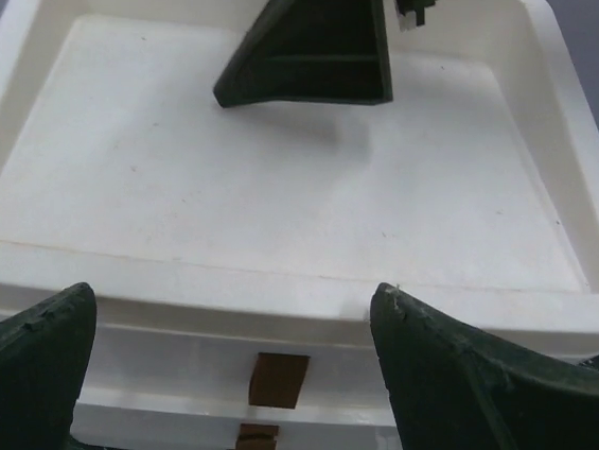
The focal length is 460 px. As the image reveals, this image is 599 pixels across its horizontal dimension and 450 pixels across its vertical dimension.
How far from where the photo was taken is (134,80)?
0.221 m

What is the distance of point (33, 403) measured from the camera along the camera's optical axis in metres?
0.095

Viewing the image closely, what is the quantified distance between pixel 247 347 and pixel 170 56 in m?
0.159

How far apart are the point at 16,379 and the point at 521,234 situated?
20.0 centimetres

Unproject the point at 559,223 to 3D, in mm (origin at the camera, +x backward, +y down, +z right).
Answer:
(-219, 0, 114)

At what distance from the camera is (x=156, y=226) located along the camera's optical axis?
17.6cm

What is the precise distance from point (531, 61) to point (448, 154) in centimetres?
7.2

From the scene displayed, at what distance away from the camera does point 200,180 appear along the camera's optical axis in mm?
193

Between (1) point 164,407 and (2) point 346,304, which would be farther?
(1) point 164,407

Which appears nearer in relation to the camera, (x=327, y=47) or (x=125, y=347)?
(x=125, y=347)

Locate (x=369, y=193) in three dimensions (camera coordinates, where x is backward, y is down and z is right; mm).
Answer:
(-208, -14, 30)

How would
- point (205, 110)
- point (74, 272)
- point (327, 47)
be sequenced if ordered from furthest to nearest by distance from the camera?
point (205, 110), point (327, 47), point (74, 272)

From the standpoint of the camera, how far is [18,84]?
187 mm

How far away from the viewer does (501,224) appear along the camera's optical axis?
0.213m

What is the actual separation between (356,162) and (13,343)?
0.536 feet

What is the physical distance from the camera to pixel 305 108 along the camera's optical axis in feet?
0.757

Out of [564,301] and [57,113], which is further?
[57,113]

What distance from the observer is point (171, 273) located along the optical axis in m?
0.147

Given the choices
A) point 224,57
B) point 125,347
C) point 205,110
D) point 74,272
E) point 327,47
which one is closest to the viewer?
point 74,272

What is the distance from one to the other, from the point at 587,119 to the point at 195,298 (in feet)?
0.657

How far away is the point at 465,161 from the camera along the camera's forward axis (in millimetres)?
231

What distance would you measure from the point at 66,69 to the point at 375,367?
201 millimetres

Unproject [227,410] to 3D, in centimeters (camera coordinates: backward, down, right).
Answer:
(-20.6, 8.5, -3.3)
